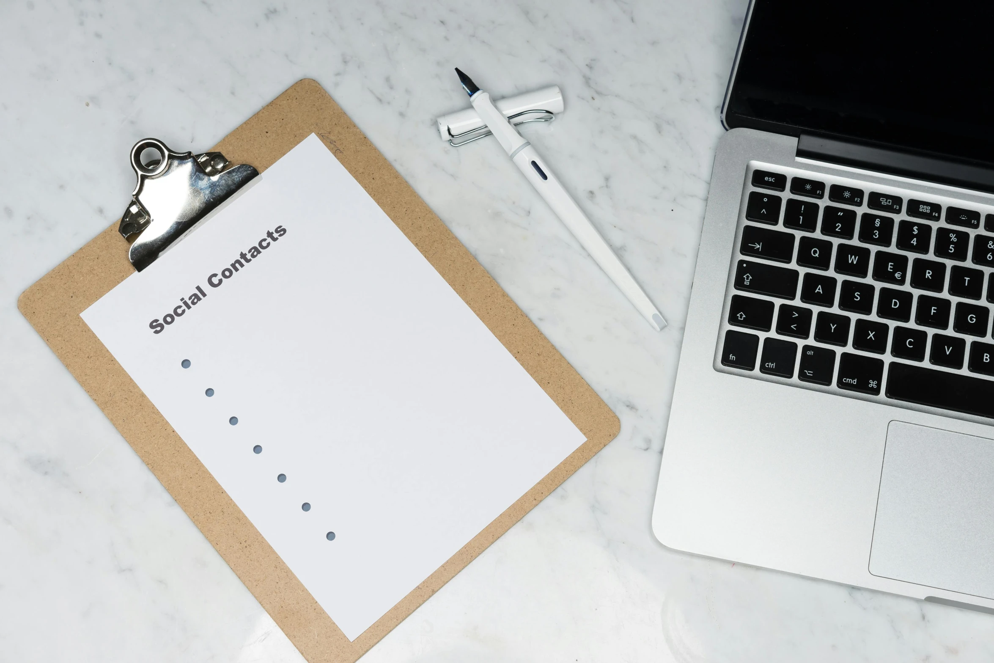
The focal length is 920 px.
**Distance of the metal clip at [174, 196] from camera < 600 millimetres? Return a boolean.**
True

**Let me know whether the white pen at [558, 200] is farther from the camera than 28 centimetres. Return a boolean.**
True

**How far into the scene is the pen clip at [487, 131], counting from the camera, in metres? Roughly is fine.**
Approx. 0.47 metres.

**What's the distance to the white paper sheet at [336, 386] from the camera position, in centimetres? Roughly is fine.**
Approx. 44 centimetres.

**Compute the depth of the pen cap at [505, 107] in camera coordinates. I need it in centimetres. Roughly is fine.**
Approx. 47 centimetres.

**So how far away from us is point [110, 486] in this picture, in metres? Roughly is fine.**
Approx. 0.44 metres.

